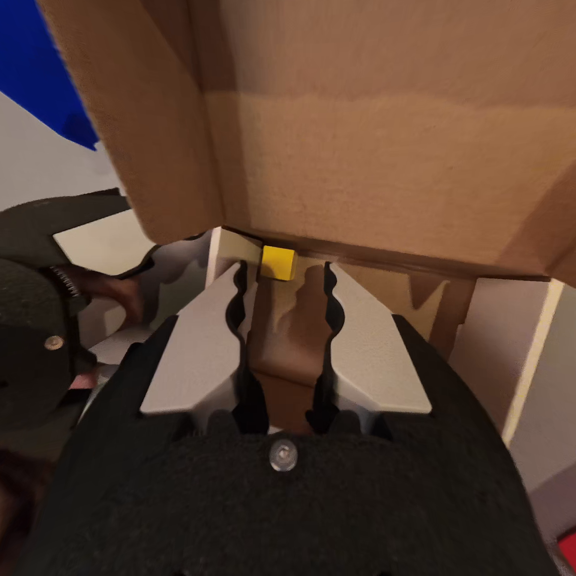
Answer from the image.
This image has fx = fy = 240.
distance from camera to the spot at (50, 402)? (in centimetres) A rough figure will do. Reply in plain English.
Close to 11 cm.

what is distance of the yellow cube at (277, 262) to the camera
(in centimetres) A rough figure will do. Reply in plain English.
It's roughly 15 cm from the lens.

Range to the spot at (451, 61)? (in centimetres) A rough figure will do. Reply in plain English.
7 cm.

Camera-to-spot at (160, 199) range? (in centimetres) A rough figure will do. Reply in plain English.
Approximately 8 cm.

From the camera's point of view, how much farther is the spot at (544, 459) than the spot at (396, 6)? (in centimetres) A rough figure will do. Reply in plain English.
Roughly 9 cm.

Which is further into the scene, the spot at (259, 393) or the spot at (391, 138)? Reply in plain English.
The spot at (259, 393), it's more distant.

